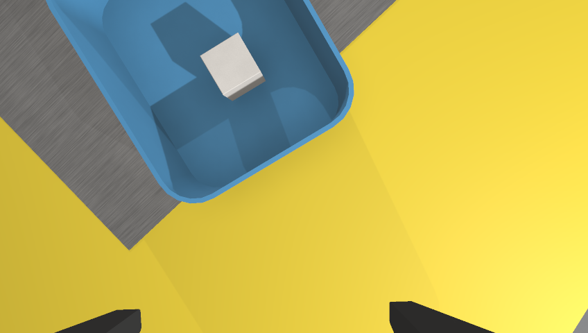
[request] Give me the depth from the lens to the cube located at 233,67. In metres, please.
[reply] Its depth is about 0.275 m.
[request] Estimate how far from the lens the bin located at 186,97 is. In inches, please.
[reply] Roughly 12.5 in from the viewpoint.
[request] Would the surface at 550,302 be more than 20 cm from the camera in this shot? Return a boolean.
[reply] True
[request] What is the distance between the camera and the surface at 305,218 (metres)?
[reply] Close to 0.327 m.
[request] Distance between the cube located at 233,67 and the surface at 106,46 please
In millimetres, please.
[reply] 134 mm or so.
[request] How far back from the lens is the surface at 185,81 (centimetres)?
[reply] That's 31.6 cm.
